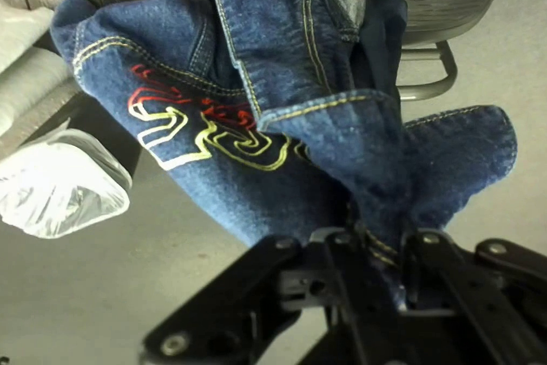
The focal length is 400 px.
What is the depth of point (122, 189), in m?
1.02
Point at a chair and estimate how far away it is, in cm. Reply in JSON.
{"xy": [450, 7], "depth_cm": 85.7}
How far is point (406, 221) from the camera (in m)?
0.14
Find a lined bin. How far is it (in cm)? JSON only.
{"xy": [56, 181], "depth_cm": 106.5}
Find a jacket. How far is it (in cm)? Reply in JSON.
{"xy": [294, 46], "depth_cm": 16.6}
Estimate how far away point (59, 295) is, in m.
2.36
